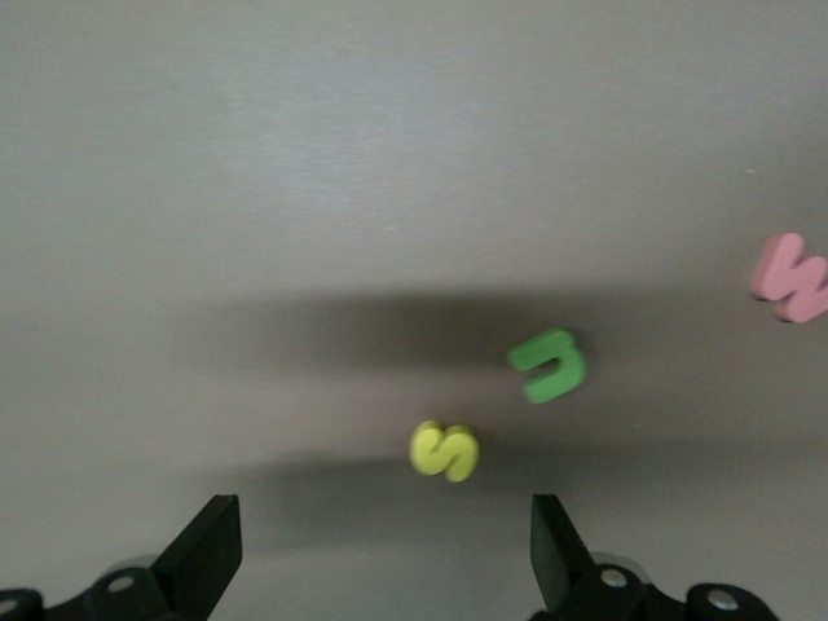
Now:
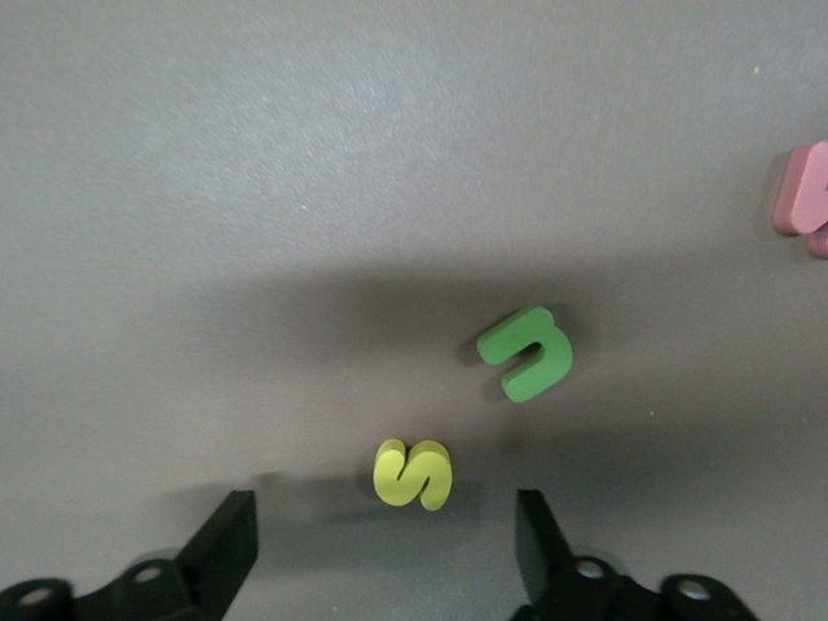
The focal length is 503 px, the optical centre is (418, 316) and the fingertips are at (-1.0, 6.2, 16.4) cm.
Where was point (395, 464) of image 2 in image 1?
[430, 441]
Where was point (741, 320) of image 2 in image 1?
[719, 360]
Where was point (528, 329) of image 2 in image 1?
[551, 347]
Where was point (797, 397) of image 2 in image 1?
[760, 427]
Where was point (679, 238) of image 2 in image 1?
[676, 290]
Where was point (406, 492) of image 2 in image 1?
[437, 464]
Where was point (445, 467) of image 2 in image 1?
[473, 447]
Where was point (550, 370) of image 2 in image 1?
[564, 382]
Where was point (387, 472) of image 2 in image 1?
[422, 447]
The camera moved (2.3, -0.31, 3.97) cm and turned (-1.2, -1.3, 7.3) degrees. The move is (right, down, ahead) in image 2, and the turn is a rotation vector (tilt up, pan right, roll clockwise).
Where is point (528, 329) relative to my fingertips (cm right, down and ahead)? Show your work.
Match in image 1: (551, 347)
Lens distortion: small
Corrected for the turn = (551, 347) rotated by (1.2, 1.3, -7.3) degrees = (565, 319)
Parallax in x = 565 - 528 = 37 px
Pixels from centre = 565 - 418 = 147 px
Depth = (focal length × move right - pixels from centre × move ahead) / parallax = (503 × 2.3 - 147 × 3.97) / 37 = (1156.9 - 583.59) / 37 = 573.31 / 37 = 15.5 cm
Right of the camera = (x - centre x) × depth / focal length = (528 - 418) × 15.5 / 503 = 3.4 cm
Down from the camera = (y - centre y) × depth / focal length = (329 - 316) × 15.5 / 503 = 0.4 cm
From the fingertips = (right, down, depth) - fingertips = (3.4, 0.4, 15.5) - (-1.0, 6.2, 16.4) = (4.4, -5.8, -0.9) cm
Would the fingertips close on that exact spot? no
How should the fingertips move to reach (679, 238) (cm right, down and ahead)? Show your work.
Match in image 1: (676, 290)
Lens distortion: small
Corrected for the turn = (676, 290) rotated by (1.2, 1.3, -7.3) degrees = (685, 245)
Parallax in y = 245 - 238 = 7 px, too small to triangulate
Depth by eye ≈ 15.2 cm
Right of the camera = (x - centre x) × depth / focal length = (679 - 418) × 15.2 / 503 = 7.9 cm
Down from the camera = (y - centre y) × depth / focal length = (238 - 316) × 15.2 / 503 = -2.4 cm
From the fingertips = (right, down, depth) - fingertips = (7.9, -2.4, 15.2) - (-1.0, 6.2, 16.4) = (8.9, -8.6, -1.2) cm
Would the fingertips close on that exact spot? no
